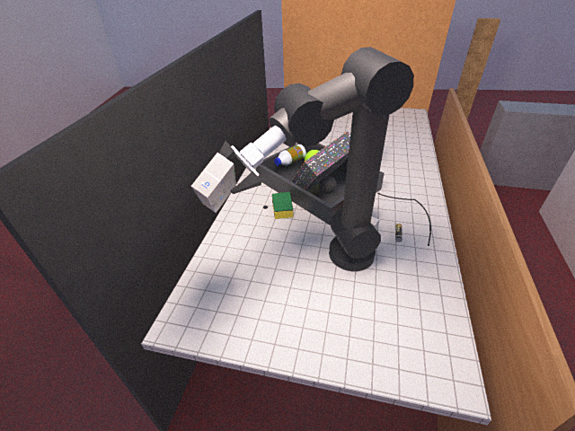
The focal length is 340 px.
**Measure the straight-line distance from the spot at pixel [56, 383] to the spot at pixel [326, 190]. (Unit: m) Leave out the unit.**
1.43

**Report the depth value at the box at pixel [322, 162]. (Unit: m) Leave out the unit.**
1.15

**Tell me the distance between the box at pixel [322, 162] and the spot at pixel [308, 223]. (Unit: m) Leave out the unit.**
0.21

**how far away is the bottle at pixel [290, 155] from the camera in this shot
(Unit: m) Leave out the unit.**
1.35

**depth check: the spot at pixel [33, 318] vs the sponge at pixel [282, 206], which is farther**
spot at pixel [33, 318]

